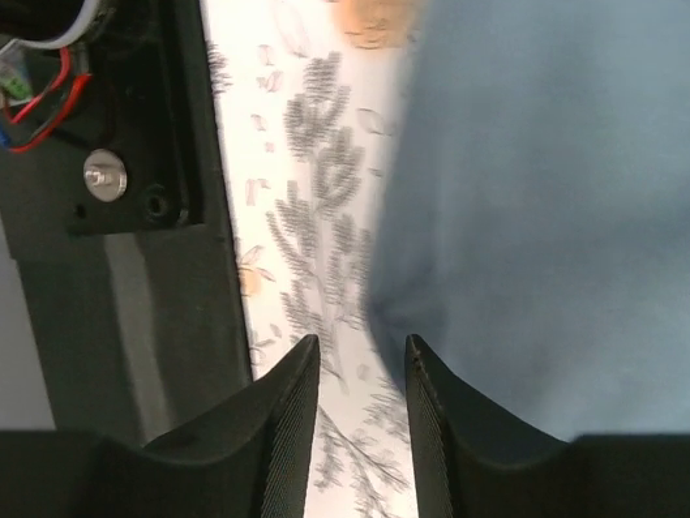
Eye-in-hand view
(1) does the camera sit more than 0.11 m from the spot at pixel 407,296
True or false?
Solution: true
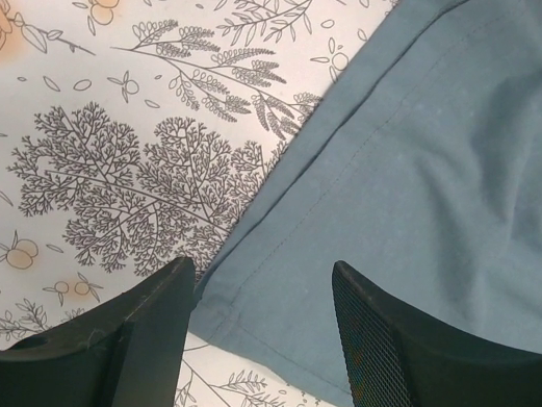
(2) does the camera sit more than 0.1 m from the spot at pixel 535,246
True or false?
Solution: true
